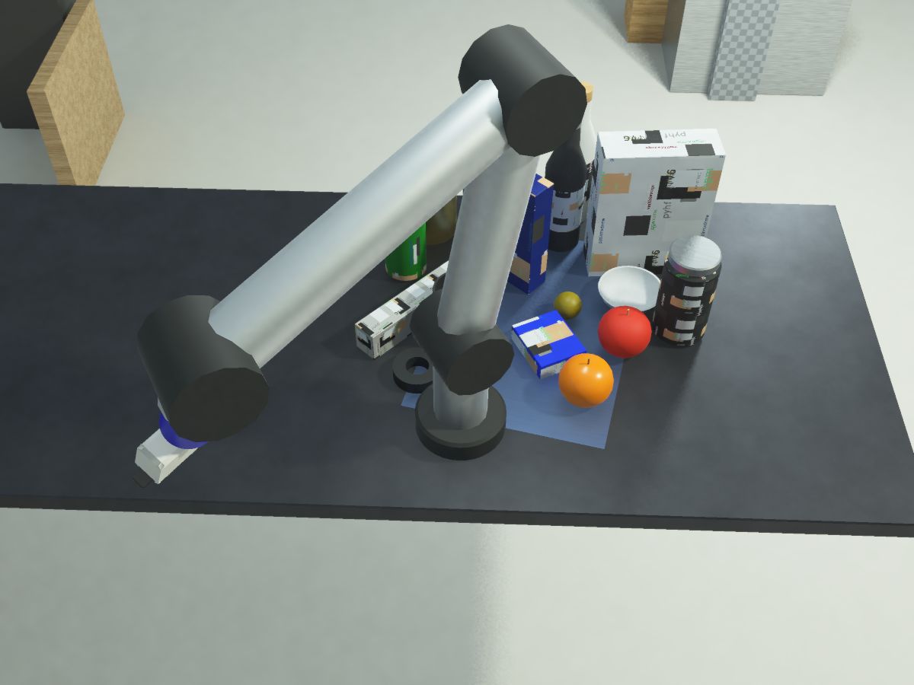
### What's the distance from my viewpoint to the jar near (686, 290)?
The depth is 1.39 m.

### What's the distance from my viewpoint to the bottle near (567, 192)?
The depth is 1.52 m.

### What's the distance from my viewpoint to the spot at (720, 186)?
The depth is 3.00 m.

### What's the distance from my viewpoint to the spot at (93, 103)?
The depth is 2.95 m.

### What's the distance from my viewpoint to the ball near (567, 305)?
The depth is 1.48 m.

